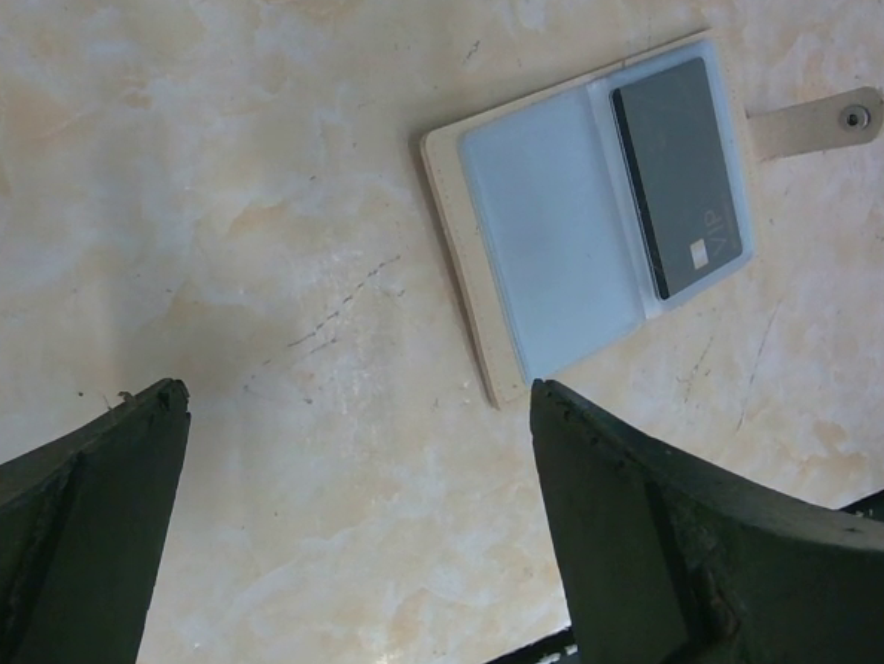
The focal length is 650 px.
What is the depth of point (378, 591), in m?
0.227
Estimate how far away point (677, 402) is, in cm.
28.1
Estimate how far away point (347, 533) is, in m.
0.220
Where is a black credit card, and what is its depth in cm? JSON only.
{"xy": [664, 104], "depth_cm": 24.9}
